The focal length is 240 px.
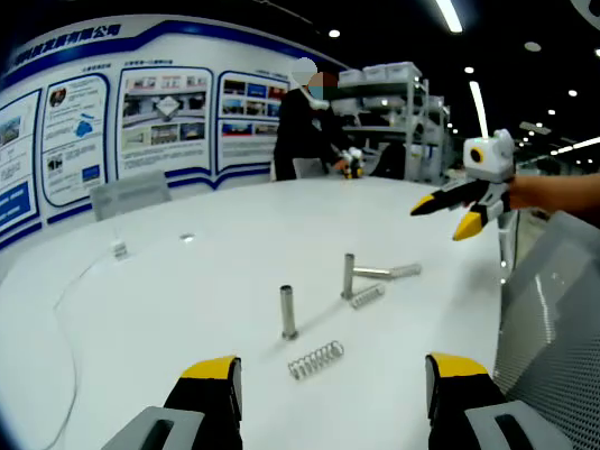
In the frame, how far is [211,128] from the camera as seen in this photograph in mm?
2074

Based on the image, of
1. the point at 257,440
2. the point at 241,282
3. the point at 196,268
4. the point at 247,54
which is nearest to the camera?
the point at 257,440

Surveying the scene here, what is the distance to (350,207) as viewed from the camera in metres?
0.768

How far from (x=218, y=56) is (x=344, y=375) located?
261.3cm

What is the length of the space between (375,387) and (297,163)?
4.852 feet

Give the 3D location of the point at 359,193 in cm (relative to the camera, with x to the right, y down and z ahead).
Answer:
(25.9, -14.1, 102.2)

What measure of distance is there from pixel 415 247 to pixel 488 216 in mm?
211

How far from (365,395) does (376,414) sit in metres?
0.021

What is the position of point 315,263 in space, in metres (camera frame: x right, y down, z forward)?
(0.025, 0.062, 0.382)

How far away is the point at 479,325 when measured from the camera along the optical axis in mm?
203

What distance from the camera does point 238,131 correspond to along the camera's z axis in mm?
2289

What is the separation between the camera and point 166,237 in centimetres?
51.5

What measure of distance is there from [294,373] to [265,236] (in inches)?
13.98

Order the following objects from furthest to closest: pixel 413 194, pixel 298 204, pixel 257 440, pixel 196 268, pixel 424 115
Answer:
pixel 424 115 → pixel 413 194 → pixel 298 204 → pixel 196 268 → pixel 257 440

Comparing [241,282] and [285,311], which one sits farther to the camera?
[241,282]

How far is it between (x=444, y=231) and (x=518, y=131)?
4.623 meters

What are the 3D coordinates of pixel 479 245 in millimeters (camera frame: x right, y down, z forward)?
(419, 39, 443)

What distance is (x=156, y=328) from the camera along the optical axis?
22.3cm

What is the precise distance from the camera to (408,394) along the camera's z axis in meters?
0.142

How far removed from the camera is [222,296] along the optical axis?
0.955ft

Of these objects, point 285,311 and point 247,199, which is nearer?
point 285,311

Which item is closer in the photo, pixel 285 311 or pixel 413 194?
pixel 285 311

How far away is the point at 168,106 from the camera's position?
171.2 centimetres
